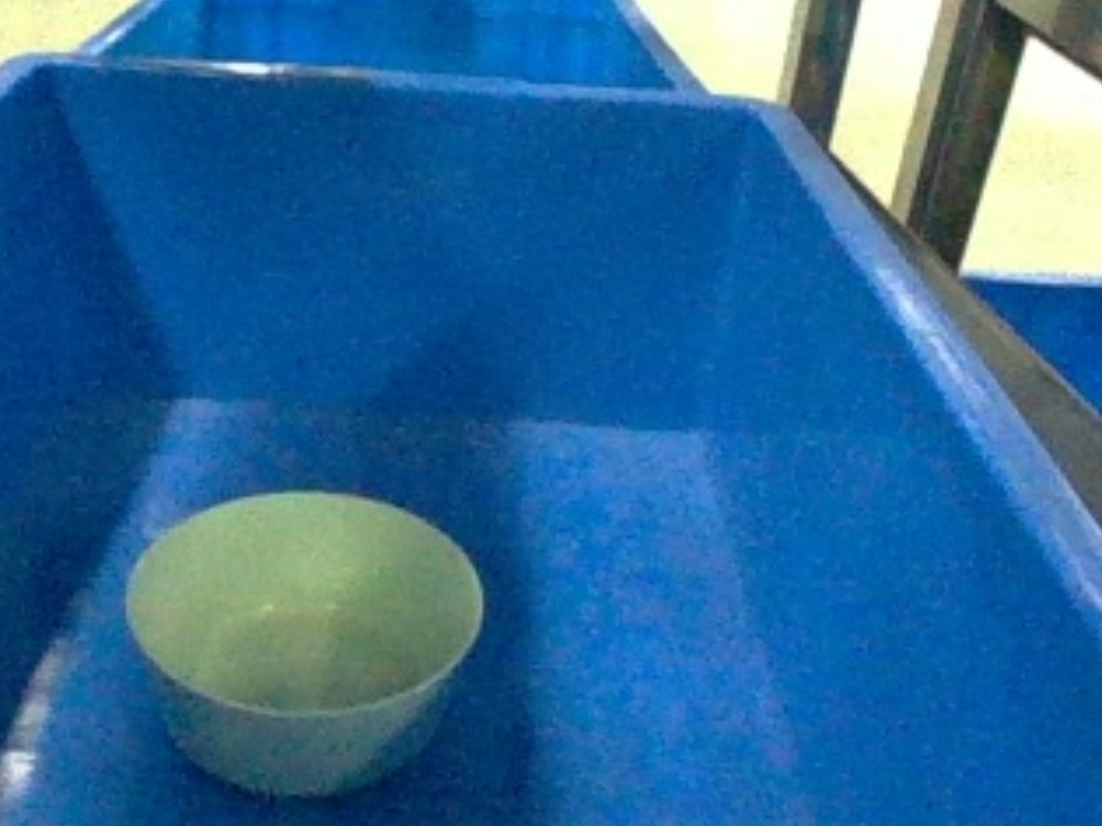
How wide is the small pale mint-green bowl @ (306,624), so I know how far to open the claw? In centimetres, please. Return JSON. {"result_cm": 10.9}
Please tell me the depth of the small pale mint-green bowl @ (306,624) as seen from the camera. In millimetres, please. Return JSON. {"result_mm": 524}
